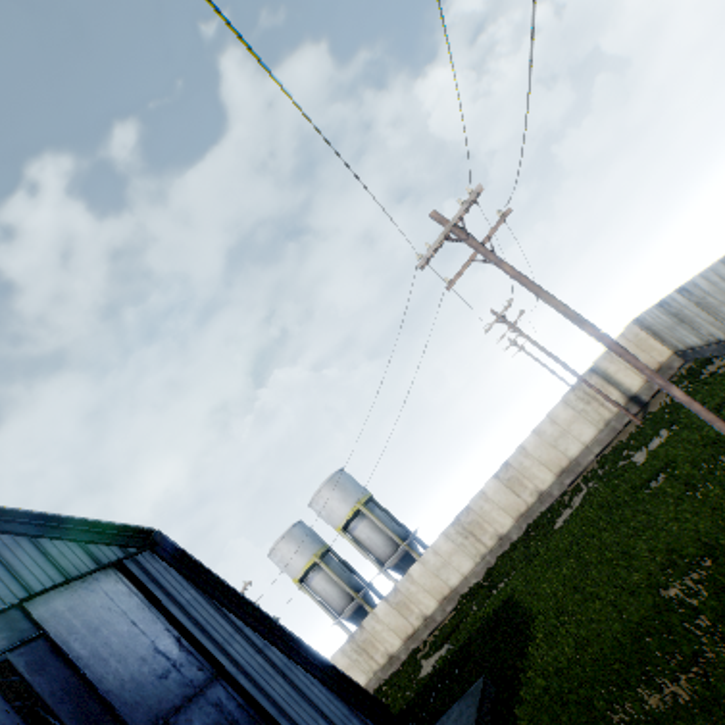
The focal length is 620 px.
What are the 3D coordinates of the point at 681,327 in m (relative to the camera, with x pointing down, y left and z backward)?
(-1.36, -14.51, -29.36)

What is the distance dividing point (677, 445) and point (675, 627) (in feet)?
34.1

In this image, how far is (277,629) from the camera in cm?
1943

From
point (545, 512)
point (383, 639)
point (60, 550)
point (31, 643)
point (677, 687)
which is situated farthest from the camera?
point (383, 639)

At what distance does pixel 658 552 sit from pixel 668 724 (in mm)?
6155

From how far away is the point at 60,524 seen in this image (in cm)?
1712

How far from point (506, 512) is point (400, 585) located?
8.45m

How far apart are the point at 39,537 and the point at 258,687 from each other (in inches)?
297

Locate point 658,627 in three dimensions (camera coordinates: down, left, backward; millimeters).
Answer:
(5666, -6220, -12828)

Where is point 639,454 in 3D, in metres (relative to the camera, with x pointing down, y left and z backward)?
(4.31, -12.31, -27.99)

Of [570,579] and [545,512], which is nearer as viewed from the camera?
[570,579]

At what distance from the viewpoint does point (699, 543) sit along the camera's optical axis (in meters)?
14.1

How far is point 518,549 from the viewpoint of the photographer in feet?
108

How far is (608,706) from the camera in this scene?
11.7 m

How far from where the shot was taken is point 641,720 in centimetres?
1073

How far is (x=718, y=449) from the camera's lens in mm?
18362

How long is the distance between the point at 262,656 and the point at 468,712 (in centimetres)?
637

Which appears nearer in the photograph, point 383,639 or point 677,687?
point 677,687

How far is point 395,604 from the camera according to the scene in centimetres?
3931

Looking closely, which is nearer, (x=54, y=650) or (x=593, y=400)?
(x=54, y=650)

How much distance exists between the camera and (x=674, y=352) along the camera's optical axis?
117ft

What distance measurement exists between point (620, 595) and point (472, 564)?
23354 millimetres

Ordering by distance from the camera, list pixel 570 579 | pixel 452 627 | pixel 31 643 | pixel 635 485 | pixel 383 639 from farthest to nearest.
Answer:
pixel 383 639 > pixel 452 627 > pixel 635 485 > pixel 570 579 > pixel 31 643
